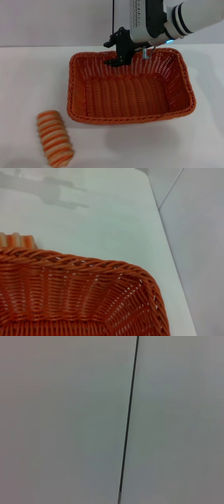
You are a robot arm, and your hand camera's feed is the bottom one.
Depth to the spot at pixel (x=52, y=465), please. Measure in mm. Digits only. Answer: 367
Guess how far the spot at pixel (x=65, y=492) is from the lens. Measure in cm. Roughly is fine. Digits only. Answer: 36
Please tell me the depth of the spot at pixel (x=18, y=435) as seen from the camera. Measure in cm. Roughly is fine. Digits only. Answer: 37
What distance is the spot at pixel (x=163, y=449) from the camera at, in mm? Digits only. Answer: 395
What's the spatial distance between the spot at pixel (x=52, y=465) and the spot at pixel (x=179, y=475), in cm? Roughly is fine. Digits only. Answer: 20
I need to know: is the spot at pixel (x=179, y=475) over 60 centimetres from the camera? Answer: no
